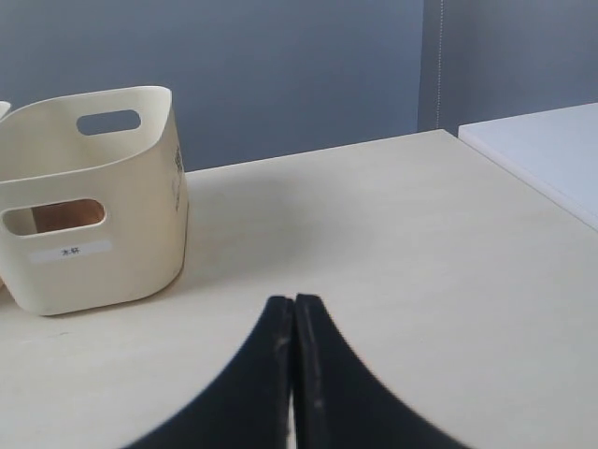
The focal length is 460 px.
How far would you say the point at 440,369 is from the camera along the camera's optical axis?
343 mm

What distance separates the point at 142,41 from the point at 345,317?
719 millimetres

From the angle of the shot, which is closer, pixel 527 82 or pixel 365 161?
pixel 365 161

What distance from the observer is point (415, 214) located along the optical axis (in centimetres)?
52.7

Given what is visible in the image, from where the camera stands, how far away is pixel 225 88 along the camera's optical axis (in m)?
0.952

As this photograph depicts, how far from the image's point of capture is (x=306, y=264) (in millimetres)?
468

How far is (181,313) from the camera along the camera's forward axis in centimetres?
42.1

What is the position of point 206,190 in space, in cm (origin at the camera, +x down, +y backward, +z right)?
(-2.0, -63.4, -12.6)

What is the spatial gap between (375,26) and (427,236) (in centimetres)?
60.3

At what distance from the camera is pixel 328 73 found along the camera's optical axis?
97.3 cm

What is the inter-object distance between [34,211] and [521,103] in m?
0.850

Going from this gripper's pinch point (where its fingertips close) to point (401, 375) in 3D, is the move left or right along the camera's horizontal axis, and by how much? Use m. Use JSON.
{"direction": "right", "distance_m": 0.077}

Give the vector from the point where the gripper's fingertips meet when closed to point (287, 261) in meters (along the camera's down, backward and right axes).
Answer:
(0.026, -0.354, -0.010)

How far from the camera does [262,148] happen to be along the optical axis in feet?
3.361

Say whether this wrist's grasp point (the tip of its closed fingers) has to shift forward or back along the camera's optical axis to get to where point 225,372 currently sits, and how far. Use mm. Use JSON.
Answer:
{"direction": "back", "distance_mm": 40}

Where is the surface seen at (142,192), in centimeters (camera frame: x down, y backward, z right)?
(-1.1, -38.9, -13.1)

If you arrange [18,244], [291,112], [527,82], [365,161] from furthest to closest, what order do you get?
[291,112] → [527,82] → [365,161] → [18,244]

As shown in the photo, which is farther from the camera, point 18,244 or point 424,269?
point 424,269

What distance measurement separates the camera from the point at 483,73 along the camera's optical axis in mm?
935

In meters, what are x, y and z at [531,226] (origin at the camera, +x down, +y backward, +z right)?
(0.023, -0.485, 0.244)

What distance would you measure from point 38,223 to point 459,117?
0.842 m

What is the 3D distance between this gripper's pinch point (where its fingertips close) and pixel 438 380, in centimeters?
25.6

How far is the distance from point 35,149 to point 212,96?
46.3cm

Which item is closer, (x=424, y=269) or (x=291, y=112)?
(x=424, y=269)

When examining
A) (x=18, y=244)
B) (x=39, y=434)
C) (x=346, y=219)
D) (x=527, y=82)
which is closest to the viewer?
(x=39, y=434)

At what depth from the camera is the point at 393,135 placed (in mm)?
1071

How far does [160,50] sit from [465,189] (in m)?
0.640
